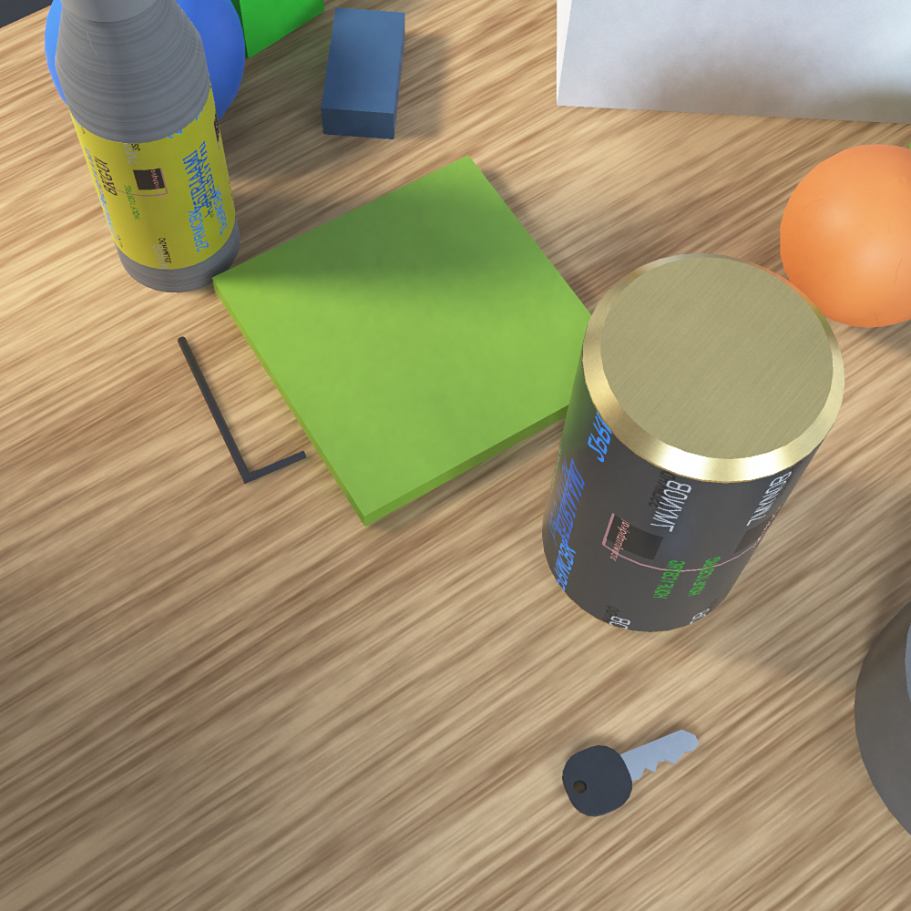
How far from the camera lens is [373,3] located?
21.34 inches

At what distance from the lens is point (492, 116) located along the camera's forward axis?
51.8 cm

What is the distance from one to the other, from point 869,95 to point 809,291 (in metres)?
0.104

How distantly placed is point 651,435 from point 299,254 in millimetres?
198

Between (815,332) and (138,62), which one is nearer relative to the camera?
(815,332)

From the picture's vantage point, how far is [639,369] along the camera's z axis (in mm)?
330

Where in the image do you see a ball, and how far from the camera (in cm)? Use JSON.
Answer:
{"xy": [853, 236], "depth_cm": 43.4}

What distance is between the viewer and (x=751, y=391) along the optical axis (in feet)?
1.077

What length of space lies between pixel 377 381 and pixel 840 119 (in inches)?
8.51

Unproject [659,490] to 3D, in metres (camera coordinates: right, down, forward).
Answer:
(0.051, 0.009, 0.333)

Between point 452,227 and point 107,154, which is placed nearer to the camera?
point 107,154

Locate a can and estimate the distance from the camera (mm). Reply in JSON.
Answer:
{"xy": [685, 436], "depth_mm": 322}

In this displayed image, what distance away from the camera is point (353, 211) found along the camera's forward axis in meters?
0.486

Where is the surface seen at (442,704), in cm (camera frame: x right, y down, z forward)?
(-0.4, 7.7, 41.6)

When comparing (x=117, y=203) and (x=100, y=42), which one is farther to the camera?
(x=117, y=203)

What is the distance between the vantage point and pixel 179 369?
0.465 meters

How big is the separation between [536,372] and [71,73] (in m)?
0.177

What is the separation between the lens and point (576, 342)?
465mm

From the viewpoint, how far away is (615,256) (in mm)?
492
